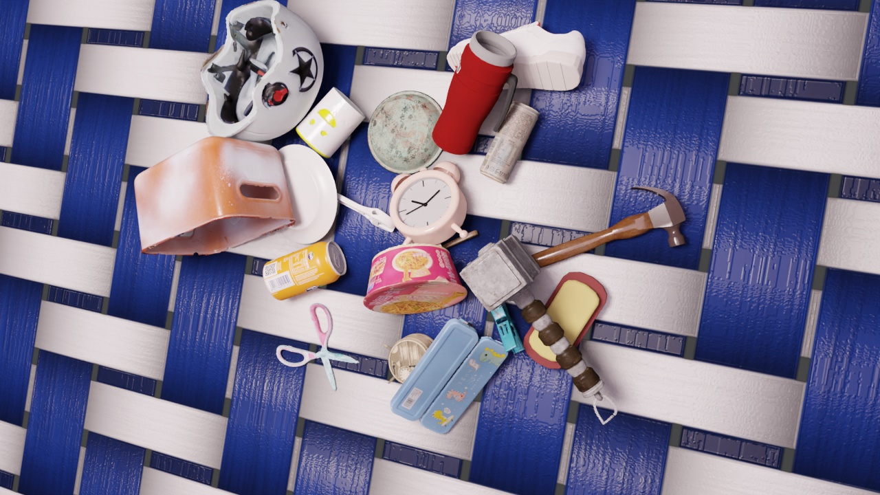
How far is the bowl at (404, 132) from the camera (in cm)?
115.9
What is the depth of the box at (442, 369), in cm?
108.9
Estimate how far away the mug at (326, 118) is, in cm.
117.8
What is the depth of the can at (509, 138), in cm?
109.6
